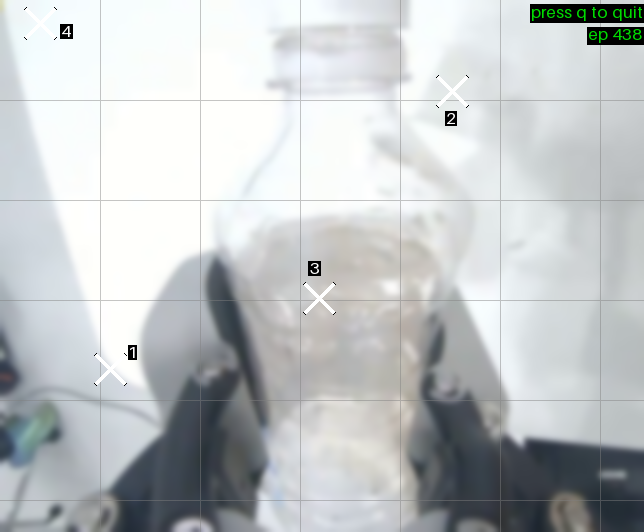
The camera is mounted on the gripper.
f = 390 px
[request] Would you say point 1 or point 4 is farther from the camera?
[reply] I think point 1.
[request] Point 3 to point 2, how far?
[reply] roughly 20.7 cm
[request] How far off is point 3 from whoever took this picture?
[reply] The depth is 8.8 cm.
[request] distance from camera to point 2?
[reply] It's roughly 24.0 cm from the lens.
